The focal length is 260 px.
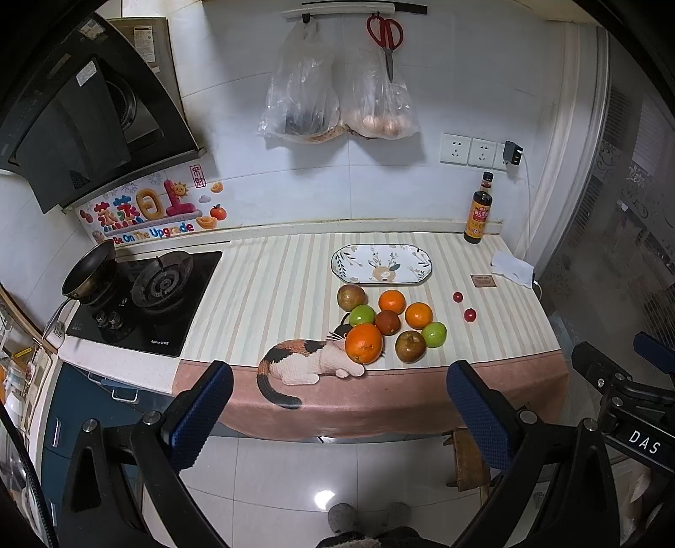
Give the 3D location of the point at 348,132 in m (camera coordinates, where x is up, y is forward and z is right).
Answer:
(0.399, 0.588, 0.026)

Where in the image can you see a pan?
(90, 269)

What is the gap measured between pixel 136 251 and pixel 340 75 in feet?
3.327

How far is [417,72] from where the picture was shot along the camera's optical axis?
444 millimetres

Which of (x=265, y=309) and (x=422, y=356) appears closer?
(x=422, y=356)

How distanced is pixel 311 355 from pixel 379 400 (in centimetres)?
17.2

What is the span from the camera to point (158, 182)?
2.158 feet

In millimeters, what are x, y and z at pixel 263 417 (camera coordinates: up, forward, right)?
(-282, 491, -162)

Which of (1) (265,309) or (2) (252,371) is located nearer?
(2) (252,371)

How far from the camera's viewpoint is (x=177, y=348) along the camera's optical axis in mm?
549

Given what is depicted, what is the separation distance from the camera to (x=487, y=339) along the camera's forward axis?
0.526 m

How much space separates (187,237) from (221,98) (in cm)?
52.3

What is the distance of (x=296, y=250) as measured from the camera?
777 mm

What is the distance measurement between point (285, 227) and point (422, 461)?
1.143 meters

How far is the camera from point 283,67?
1.232 feet

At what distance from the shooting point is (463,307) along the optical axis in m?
0.593

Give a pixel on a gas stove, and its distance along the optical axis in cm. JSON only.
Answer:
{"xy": [143, 295], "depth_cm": 63.8}

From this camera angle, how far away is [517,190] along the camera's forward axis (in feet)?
2.182

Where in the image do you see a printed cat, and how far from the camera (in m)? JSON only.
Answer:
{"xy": [305, 362], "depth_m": 0.526}

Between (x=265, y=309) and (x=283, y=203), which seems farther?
(x=283, y=203)

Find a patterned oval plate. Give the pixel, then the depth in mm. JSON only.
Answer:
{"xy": [382, 264], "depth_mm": 704}
